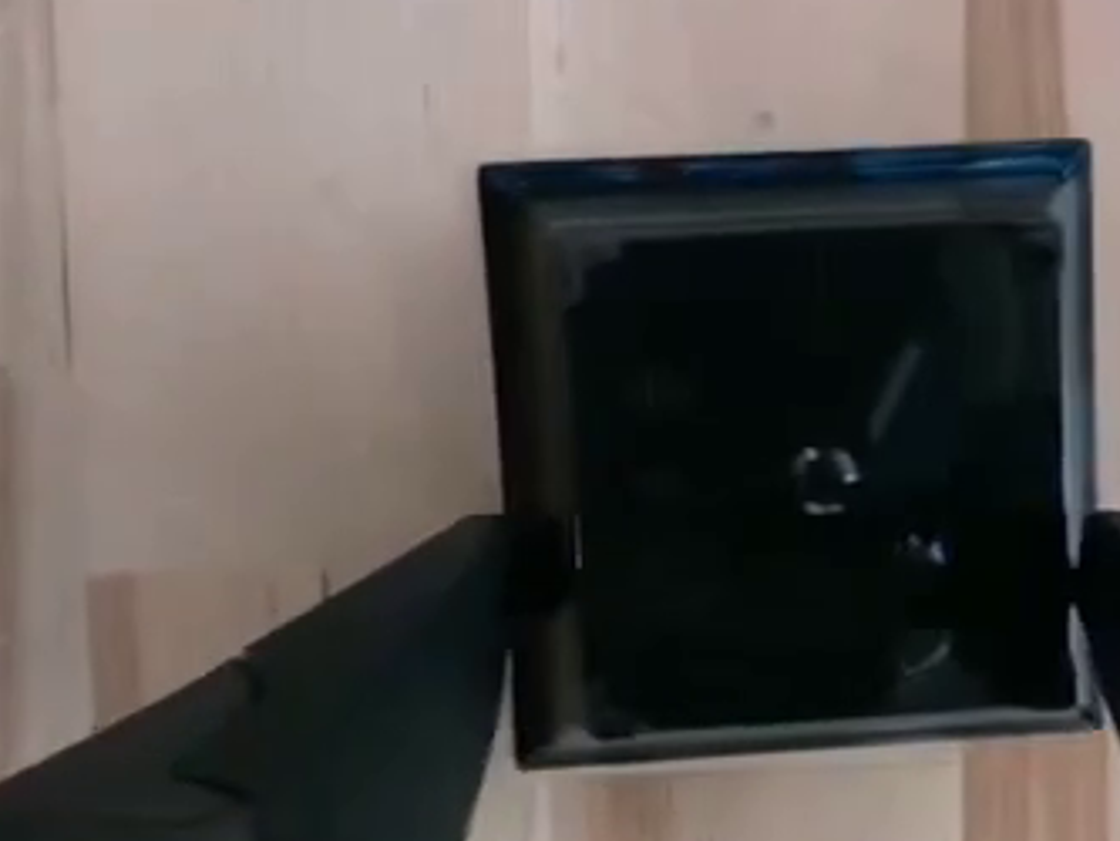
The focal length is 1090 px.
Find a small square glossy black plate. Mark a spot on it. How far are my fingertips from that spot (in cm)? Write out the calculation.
Where the fingertips would meet: at (813, 555), depth ≈ 10.9 cm
Small square glossy black plate: at (788, 401), depth ≈ 9.9 cm
Forward = object depth - fingertip depth = 9.9 - 10.9 = -1.0 cm
Right of the fingertips ≈ -0.3 cm
Down from the fingertips ≈ -1.6 cm
Distance = √(forward² + right² + down²) = √((-1.0)² + (-0.3)² + (-1.6)²) = 1.9 cm
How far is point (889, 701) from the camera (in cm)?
10.2
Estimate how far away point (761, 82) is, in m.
0.112
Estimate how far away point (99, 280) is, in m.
0.109
